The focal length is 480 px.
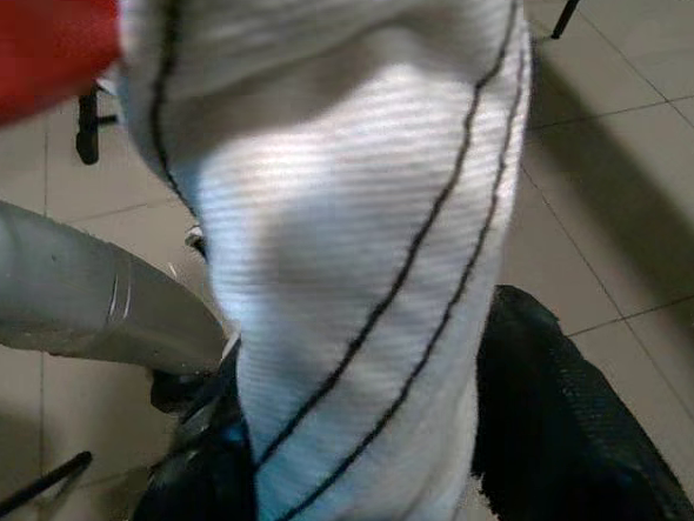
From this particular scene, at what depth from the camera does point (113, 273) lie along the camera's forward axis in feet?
1.282

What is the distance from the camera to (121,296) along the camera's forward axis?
1.291ft

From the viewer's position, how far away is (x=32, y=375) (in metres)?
0.888

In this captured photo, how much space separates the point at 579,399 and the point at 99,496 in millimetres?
973

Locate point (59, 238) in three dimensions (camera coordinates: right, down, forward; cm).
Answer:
(-22.0, -1.7, 35.6)

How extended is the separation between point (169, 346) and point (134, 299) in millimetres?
71

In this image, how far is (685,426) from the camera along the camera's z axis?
2.853 ft

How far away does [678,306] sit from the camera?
37.43 inches

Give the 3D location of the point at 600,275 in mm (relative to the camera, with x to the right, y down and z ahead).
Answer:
(534, 33, 971)

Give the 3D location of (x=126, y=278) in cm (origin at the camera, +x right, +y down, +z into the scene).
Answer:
(-19.1, 1.5, 40.2)

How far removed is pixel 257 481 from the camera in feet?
0.204

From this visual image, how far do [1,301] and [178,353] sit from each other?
0.181 meters

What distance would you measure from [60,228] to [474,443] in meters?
0.392

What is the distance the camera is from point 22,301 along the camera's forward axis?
32.6cm

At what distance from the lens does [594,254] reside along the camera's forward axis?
989mm

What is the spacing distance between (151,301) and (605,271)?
911mm

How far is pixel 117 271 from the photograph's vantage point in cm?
39.6
